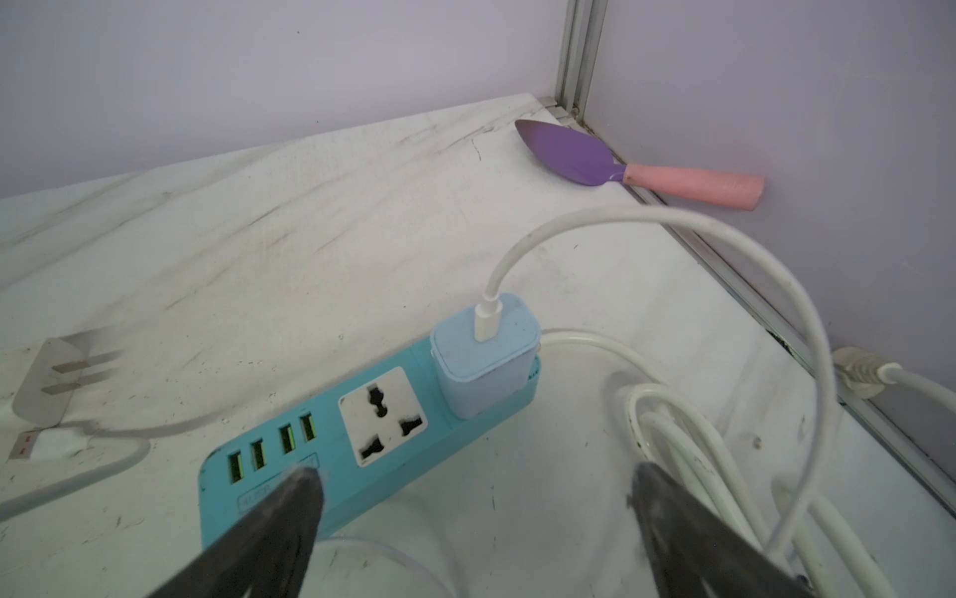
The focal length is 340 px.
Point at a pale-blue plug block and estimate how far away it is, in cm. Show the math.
Location: (483, 370)
Endpoints: (439, 379), (538, 325)
Apparent size = √((538 − 439)² + (379 − 325)²) = 113 px
Real size ≈ 4.6 cm
Distance from the camera = focal length × real size / apparent size = 340 × 4.6 / 113 = 13.8 cm
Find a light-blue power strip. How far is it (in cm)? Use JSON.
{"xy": [306, 437], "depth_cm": 15.8}
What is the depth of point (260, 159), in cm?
34.1
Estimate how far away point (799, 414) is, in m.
0.189
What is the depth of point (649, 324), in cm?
22.4
